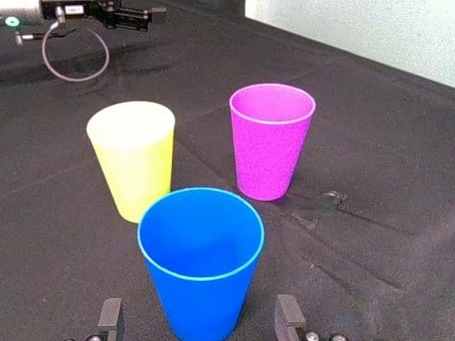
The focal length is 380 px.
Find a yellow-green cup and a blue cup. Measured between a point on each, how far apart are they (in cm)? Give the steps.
Yellow-green cup: pixel (133, 156), depth ≈ 25.1 cm
Blue cup: pixel (199, 248), depth ≈ 23.6 cm
Difference across the image ≈ 7.4 cm
Depth difference = 25.1 - 23.6 = 1.5 cm
Straight-line distance = √(difference across the image² + depth difference²) = √(7.4² + 1.5²) = 7.6 cm
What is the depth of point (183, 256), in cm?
23.6
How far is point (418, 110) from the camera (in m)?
0.417
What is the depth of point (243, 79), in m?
0.501
